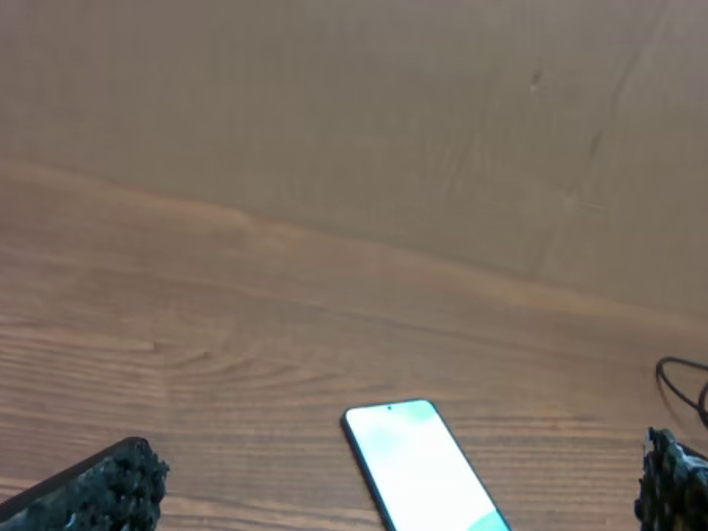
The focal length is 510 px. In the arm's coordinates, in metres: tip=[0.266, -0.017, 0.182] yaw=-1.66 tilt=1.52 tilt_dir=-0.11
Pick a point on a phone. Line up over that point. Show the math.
Phone: at (445, 520)
Spot straight below the gripper: below the image
Gap right in the image ≈ 0.086 m
Gap up in the image ≈ 0.132 m
Image right, in the arm's axes = (cos(yaw), sin(yaw)) = (cos(-1.66), sin(-1.66)) = (-0.089, -0.996)
Image up, in the arm's axes = (-sin(yaw), cos(yaw)) = (0.996, -0.089)
Move = gap right × image right + gap up × image up = 0.086 × (-0.089, -0.996) + 0.132 × (0.996, -0.089) = (0.124, -0.097) m
Target = tip + move = (0.266, -0.017) + (0.124, -0.097) = (0.390, -0.114) m
Distance to move = √(0.124² + (-0.097)²) = 0.157 m
Lined up already (within 0.02 m)? 0.157 ≥ 0.02, so no
